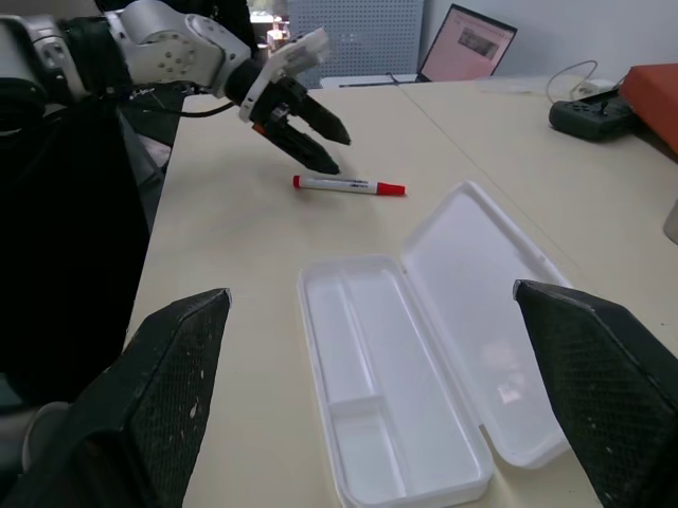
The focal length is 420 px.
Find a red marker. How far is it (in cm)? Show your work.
Pixel: (302, 182)
Endpoints: (293, 180), (405, 190)
Size in the image = √((405 − 293)² + (190 − 180)²) = 112 px
Physical size ≈ 12.9 cm
Distance from the camera = focal length × physical size ÷ size in the image = 420 × 12.9 ÷ 112 = 48.4 cm
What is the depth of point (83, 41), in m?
0.34
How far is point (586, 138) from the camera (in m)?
0.62
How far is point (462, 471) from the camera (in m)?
0.24
